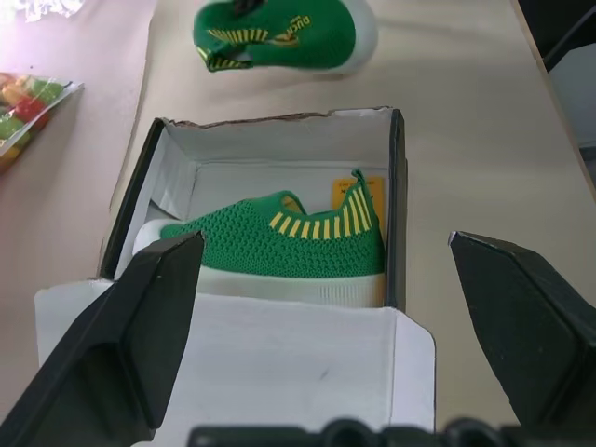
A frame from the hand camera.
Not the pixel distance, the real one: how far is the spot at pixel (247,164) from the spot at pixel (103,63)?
It comes to 9.1 inches.
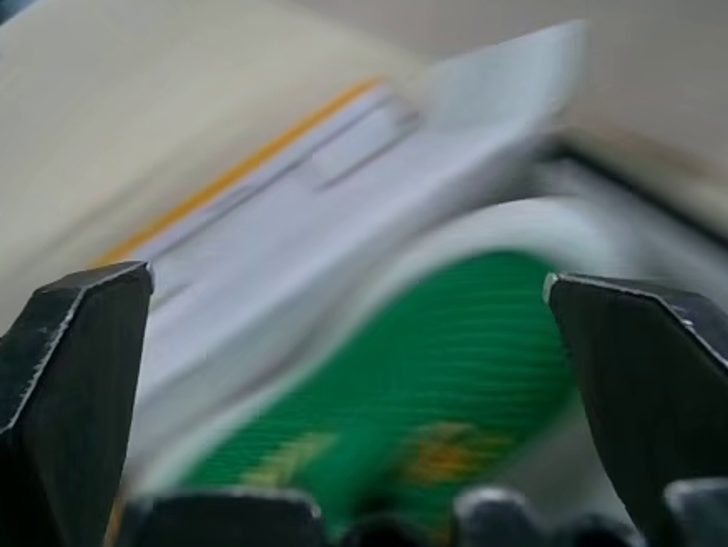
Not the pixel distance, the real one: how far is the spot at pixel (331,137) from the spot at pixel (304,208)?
It comes to 1.7 inches.
